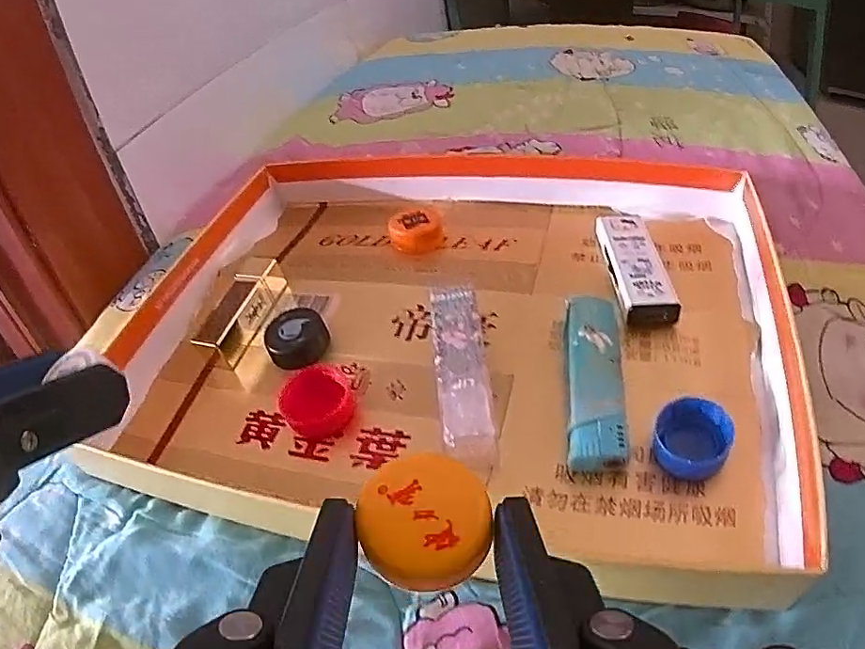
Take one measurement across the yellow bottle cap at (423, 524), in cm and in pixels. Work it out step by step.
Actual span: about 3.0 cm
Opposite edges: (423, 452), (423, 591)
Span in the image = 591 - 452 = 139 px
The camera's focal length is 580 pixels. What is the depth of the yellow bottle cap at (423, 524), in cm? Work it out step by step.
Depth = focal length * actual span / span in the image = 580 * 3.0 / 139 = 12.5 cm
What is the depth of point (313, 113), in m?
0.515
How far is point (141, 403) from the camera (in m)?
0.269
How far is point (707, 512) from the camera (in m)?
0.183
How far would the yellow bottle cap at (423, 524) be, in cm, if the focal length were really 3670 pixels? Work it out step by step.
Depth = focal length * actual span / span in the image = 3670 * 3.0 / 139 = 79.2 cm
